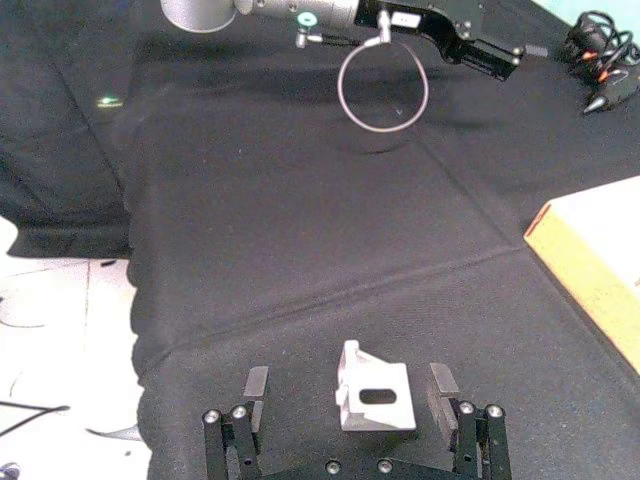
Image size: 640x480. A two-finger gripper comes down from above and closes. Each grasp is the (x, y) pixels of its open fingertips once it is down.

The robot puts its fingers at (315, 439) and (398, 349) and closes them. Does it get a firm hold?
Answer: Yes

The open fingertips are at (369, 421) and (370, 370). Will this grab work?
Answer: No

